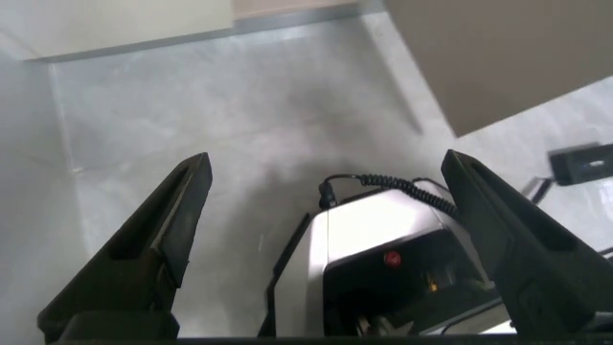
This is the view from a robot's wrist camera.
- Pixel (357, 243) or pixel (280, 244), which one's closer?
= pixel (357, 243)
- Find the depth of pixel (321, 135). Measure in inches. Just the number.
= 32.2
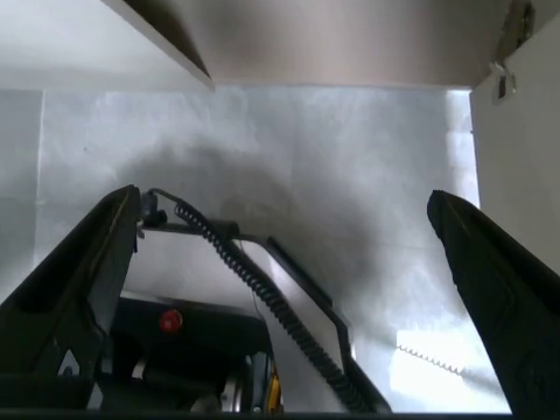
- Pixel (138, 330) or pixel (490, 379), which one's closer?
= pixel (138, 330)
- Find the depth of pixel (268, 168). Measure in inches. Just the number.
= 27.7
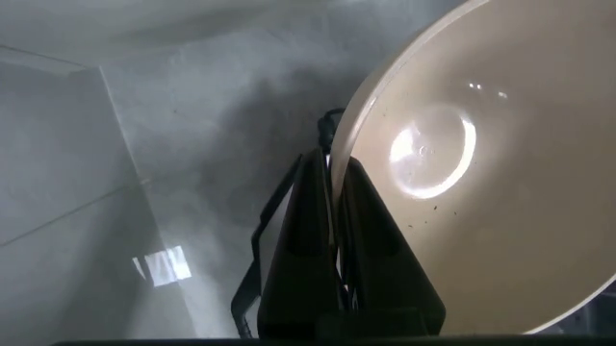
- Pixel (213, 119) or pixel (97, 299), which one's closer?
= pixel (97, 299)
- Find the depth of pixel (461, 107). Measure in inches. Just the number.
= 6.7
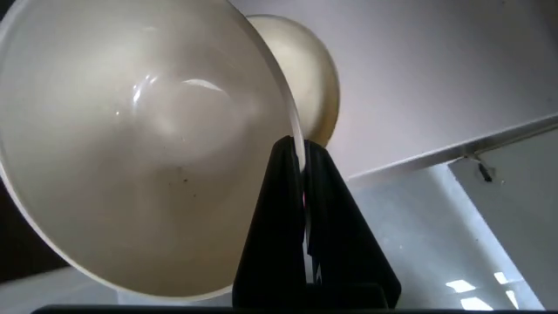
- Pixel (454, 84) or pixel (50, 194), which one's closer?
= pixel (50, 194)
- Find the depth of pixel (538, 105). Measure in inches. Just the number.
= 7.3
